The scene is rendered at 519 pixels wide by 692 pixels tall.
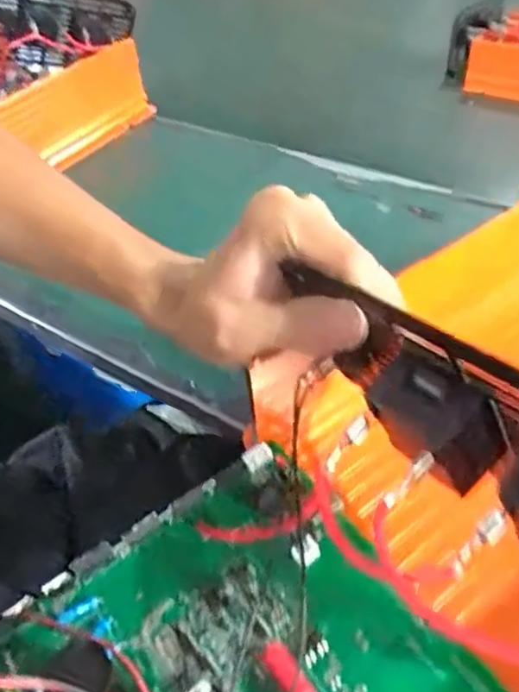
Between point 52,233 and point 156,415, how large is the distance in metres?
0.289

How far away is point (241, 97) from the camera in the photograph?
5.125 feet

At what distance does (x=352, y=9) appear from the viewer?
1295 millimetres

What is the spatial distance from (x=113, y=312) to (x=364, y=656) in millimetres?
258

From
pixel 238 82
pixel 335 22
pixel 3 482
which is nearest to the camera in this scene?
pixel 3 482

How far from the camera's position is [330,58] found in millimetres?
1403

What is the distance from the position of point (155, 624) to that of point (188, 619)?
14 mm

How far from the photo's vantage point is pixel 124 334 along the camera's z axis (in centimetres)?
39.1

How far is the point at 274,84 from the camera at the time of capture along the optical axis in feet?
4.926

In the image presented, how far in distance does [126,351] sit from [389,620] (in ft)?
0.720

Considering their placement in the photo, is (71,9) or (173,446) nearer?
(173,446)

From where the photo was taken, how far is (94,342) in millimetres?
386

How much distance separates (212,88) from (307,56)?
306 millimetres

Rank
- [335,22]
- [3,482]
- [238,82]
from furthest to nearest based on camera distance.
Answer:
[238,82], [335,22], [3,482]

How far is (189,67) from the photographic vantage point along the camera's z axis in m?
1.604

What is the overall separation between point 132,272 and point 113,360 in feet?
0.322

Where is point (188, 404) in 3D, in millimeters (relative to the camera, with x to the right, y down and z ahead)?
(-40, 33, 347)

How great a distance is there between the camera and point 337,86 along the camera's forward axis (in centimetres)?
143.9

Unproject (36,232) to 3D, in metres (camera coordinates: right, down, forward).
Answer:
(-0.116, -0.060, 0.318)

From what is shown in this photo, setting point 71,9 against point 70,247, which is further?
point 71,9

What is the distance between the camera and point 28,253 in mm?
335

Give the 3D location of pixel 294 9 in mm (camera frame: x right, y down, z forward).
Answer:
(83, -790, 1389)

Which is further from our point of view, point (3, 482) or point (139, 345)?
point (3, 482)
